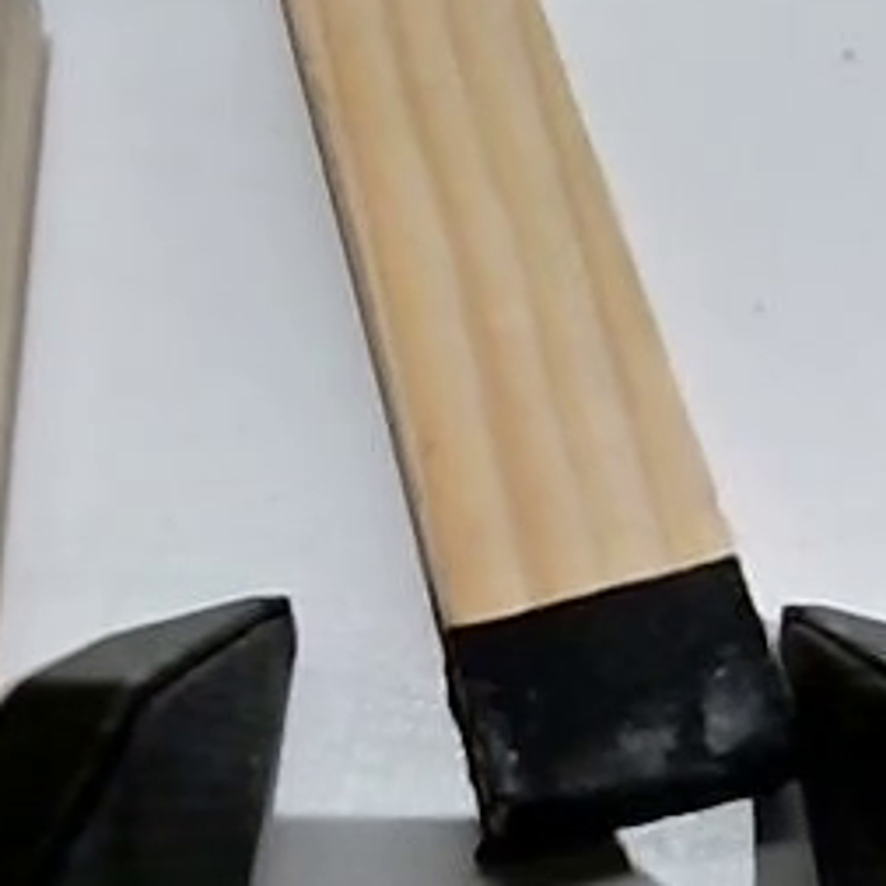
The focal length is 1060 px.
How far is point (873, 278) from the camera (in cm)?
12.6
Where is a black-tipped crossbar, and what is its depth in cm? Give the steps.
Pixel: (485, 232)
Endpoints: (352, 275), (614, 212)
Span in pixels = √((614 - 352)² + (275 - 212)²) = 269 px
True span ≈ 2.8 cm
Distance = focal length × true span / span in pixels = 1060 × 2.8 / 269 = 11.0 cm
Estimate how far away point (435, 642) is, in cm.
11.3
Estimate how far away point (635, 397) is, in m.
0.104
